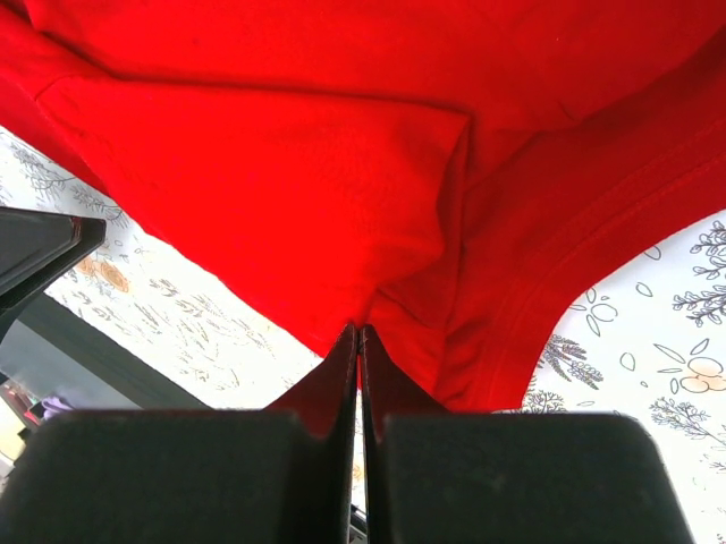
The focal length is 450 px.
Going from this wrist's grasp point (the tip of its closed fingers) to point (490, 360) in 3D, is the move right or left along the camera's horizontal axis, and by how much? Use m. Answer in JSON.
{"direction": "right", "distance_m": 0.054}

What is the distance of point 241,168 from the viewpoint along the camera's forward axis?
16.6cm

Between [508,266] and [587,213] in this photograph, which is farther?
[508,266]

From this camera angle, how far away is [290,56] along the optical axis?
14.5 cm

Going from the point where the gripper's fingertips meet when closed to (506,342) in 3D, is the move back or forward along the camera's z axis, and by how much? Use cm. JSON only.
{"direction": "forward", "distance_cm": 2.8}

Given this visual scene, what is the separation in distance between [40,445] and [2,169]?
36.8 centimetres

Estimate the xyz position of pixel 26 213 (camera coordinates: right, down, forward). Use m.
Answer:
(-0.150, -0.028, 0.196)

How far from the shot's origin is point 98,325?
415 mm

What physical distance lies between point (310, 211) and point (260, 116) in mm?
37

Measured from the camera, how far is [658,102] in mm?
108

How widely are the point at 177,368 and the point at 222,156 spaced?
273mm

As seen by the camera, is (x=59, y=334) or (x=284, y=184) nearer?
(x=284, y=184)

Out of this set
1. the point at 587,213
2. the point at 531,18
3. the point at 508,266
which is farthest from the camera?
the point at 508,266

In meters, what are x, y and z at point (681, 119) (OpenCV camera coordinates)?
(0.078, -0.039, 0.108)

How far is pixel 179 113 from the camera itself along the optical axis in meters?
0.167

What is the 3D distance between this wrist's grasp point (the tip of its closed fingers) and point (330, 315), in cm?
4.3

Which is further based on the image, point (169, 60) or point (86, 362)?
point (86, 362)

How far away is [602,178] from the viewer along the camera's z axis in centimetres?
12.6

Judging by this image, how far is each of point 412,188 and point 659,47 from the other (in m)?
0.070

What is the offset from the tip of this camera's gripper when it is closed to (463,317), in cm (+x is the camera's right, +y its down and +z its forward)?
(4.1, -0.3, 2.8)

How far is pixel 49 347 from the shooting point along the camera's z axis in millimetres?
554

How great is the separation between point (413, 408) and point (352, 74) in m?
0.106

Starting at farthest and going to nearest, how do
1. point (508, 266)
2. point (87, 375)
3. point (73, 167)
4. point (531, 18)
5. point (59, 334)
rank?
point (87, 375)
point (59, 334)
point (73, 167)
point (508, 266)
point (531, 18)

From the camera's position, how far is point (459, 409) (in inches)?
8.23

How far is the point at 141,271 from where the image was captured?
303 millimetres

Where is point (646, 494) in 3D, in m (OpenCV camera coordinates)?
(0.019, 0.015, 0.030)

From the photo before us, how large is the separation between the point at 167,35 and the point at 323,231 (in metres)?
0.093
